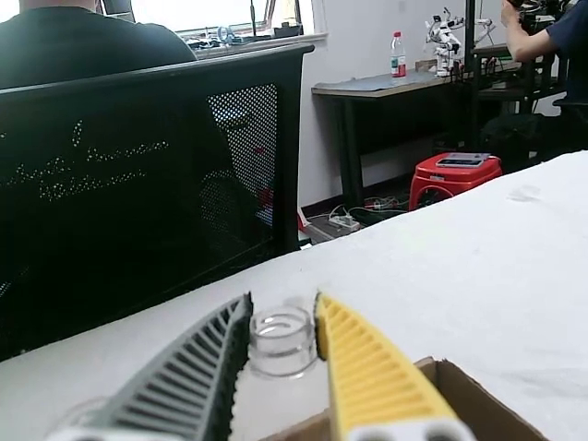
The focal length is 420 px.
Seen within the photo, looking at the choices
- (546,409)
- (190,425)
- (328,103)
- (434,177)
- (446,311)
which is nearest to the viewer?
(190,425)

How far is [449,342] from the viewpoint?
25.9cm

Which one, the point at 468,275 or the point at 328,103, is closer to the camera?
the point at 468,275

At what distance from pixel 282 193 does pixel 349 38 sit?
1.54 meters

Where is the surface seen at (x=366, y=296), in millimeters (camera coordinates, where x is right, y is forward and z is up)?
(51, 301, -54)

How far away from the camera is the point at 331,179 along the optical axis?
6.371ft

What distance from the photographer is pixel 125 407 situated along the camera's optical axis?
0.252 ft

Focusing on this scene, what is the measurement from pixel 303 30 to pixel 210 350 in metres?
1.91

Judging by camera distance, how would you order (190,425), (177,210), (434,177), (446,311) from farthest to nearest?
(434,177) → (177,210) → (446,311) → (190,425)

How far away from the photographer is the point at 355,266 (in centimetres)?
33.2

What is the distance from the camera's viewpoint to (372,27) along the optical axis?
1834 millimetres

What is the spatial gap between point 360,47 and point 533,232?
167.3 cm

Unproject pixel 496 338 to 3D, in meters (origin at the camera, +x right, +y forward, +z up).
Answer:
(0.123, 0.259, -0.072)

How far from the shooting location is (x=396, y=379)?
3.48 inches

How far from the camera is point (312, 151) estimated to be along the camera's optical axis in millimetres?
1866

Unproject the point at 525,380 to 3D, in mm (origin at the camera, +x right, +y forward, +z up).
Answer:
(126, 232, -87)

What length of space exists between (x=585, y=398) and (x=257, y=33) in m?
1.81

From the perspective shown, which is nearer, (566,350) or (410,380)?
(410,380)

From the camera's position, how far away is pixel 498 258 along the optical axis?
0.33m

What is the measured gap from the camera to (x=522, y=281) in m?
0.30

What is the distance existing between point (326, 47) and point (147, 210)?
5.086ft

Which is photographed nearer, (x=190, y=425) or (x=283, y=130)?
(x=190, y=425)

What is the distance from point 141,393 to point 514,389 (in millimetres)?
216
